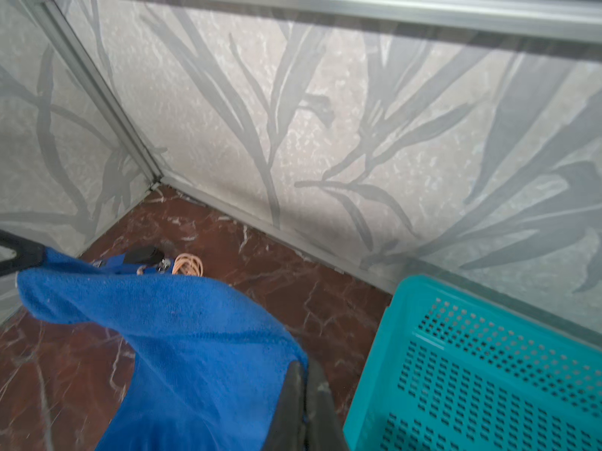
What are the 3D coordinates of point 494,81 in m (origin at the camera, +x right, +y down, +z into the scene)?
(0.159, -0.111, 0.209)

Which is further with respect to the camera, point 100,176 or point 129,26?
point 100,176

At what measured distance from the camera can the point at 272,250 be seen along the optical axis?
512mm

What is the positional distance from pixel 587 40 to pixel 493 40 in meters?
0.052

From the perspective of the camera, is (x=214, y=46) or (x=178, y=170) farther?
(x=178, y=170)

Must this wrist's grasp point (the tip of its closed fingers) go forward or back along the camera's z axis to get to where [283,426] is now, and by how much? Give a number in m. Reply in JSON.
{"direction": "back", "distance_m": 0.030}

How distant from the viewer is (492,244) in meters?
0.314

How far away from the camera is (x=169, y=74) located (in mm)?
408

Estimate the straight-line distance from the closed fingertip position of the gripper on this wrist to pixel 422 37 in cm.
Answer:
25.3

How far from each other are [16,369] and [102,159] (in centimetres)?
40.5

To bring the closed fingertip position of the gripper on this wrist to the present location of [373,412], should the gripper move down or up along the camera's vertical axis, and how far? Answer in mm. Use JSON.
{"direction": "down", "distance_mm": 160}

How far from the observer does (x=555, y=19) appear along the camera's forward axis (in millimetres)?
161

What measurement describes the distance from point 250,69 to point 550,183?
34.4cm

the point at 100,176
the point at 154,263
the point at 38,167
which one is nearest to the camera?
the point at 154,263

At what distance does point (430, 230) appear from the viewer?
0.353 meters

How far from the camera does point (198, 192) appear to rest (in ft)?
2.084

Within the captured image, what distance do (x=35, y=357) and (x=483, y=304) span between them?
696 millimetres

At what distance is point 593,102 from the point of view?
188mm

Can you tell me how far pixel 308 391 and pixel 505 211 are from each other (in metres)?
0.307

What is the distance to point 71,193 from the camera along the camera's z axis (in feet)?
1.844

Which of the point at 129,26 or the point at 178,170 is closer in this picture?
the point at 129,26

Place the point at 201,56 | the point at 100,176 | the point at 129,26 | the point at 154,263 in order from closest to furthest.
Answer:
the point at 201,56 < the point at 129,26 < the point at 154,263 < the point at 100,176

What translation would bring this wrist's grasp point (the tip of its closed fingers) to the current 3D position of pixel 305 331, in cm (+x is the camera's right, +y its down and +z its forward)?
(0.8, 11.2, 32.5)

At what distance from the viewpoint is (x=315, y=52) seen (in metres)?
0.267

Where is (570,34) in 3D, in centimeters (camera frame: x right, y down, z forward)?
(17.0, -11.3, 16.1)

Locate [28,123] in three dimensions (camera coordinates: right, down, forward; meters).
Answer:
(-0.499, -0.177, 0.467)

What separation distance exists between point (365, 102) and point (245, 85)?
0.549 ft
